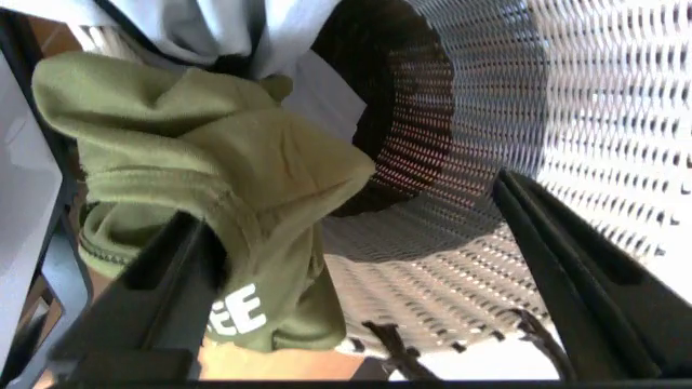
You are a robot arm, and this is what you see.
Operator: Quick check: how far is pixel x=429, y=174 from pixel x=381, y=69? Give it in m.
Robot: About 0.216 m.
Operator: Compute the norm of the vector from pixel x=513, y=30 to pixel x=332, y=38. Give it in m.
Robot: That's roughly 0.306 m.
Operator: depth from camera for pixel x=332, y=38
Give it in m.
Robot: It's roughly 0.632 m from the lens.
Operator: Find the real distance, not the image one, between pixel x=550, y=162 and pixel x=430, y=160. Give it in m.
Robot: About 0.198 m.
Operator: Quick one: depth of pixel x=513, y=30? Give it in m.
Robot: I'd say 0.449 m.
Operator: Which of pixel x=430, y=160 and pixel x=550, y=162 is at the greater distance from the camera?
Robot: Pixel x=430, y=160 is further.
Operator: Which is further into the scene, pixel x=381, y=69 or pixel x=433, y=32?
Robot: Pixel x=381, y=69 is deeper.
